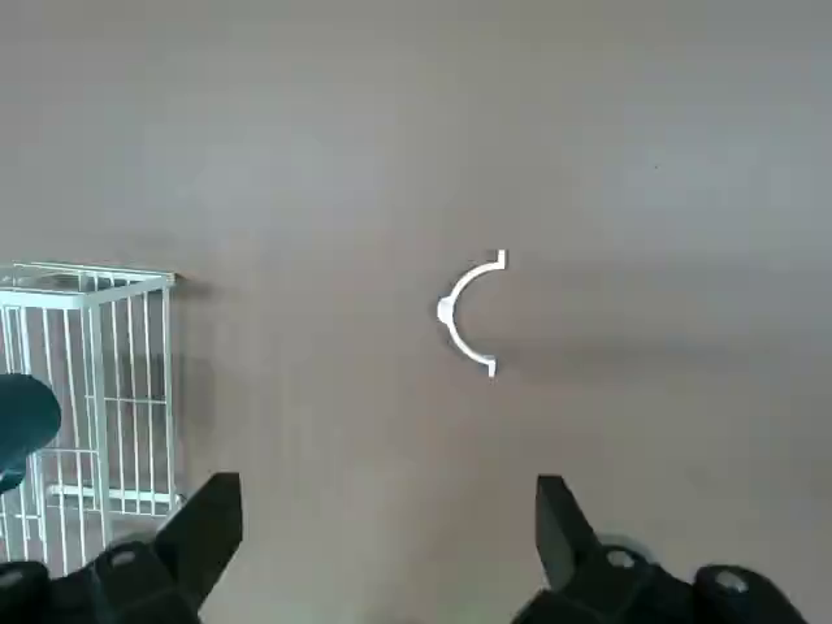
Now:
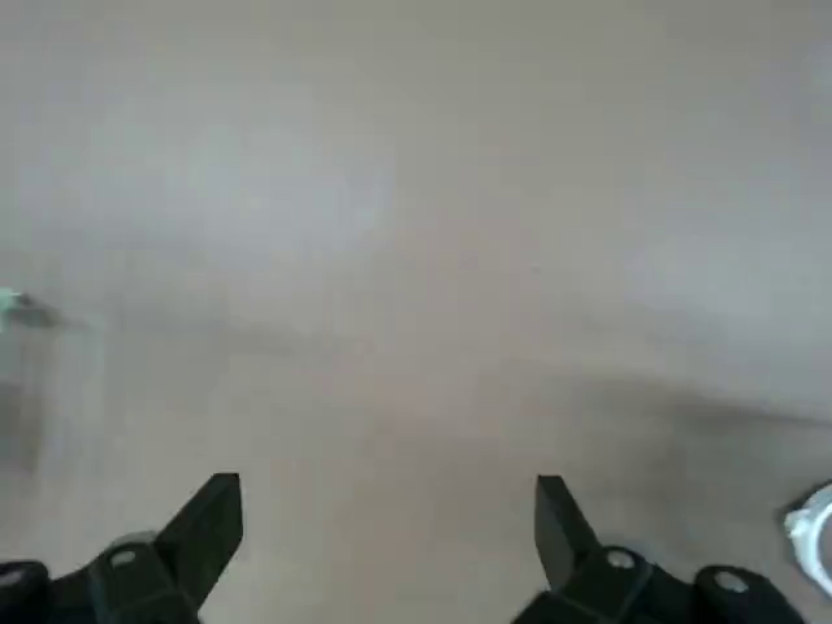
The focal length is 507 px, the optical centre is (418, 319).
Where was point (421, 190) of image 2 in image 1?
[518, 121]
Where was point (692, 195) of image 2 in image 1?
[741, 88]
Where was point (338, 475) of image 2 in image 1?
[479, 374]
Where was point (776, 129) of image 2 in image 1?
[807, 19]
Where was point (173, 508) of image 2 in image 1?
[340, 432]
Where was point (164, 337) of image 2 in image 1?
[310, 287]
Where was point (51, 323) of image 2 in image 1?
[206, 294]
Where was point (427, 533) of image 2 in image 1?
[559, 407]
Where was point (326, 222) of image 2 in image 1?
[440, 162]
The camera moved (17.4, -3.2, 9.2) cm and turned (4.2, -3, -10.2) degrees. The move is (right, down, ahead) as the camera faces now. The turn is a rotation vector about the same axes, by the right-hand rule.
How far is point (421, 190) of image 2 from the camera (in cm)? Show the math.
Match in image 1: (518, 121)
Lens distortion: small
Corrected for the turn = (518, 121) rotated by (-4.2, 3, 10.2) degrees = (573, 183)
Parallax in x = 573 - 421 = 152 px
Pixels from centre = 573 - 418 = 155 px
Depth = (focal length * move right - pixels from centre * move ahead) / parallax = (507 * 17.4 - 155 * 9.2) / 152 = (8821.8 - 1426) / 152 = 7395.8 / 152 = 48.7 cm
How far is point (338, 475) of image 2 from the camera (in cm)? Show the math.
Match in image 1: (479, 374)
Lens distortion: small
Corrected for the turn = (479, 374) rotated by (-4.2, 3, 10.2) degrees = (493, 425)
Parallax in x = 493 - 338 = 155 px
Pixels from centre = 493 - 418 = 75 px
Depth = (focal length * move right - pixels from centre * move ahead) / parallax = (507 * 17.4 - 75 * 9.2) / 155 = (8821.8 - 690) / 155 = 8131.8 / 155 = 52.5 cm
